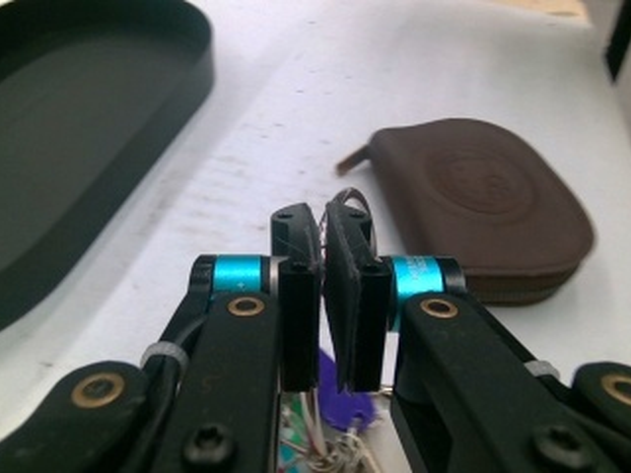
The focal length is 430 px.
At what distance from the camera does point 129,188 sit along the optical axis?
216mm

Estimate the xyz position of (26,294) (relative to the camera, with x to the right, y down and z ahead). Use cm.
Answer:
(-12.0, 2.4, 16.7)

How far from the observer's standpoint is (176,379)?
0.211 ft

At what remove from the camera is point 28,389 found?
0.506 ft

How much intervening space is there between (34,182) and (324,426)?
193 millimetres

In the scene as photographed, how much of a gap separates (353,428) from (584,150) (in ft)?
0.80

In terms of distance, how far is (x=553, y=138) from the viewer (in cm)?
29.7

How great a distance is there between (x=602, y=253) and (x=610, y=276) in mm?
15

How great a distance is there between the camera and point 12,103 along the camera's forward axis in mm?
255

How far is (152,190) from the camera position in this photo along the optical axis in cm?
22.4

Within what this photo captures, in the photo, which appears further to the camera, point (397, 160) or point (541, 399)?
point (397, 160)

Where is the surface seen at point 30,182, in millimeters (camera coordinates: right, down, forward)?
(-153, -29, 217)

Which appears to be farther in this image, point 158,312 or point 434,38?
point 434,38

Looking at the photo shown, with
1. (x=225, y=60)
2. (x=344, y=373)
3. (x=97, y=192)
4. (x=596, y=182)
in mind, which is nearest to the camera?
(x=344, y=373)

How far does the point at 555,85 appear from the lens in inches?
13.47

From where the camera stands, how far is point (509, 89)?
13.00 inches

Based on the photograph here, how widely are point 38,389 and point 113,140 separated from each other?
5.77 inches
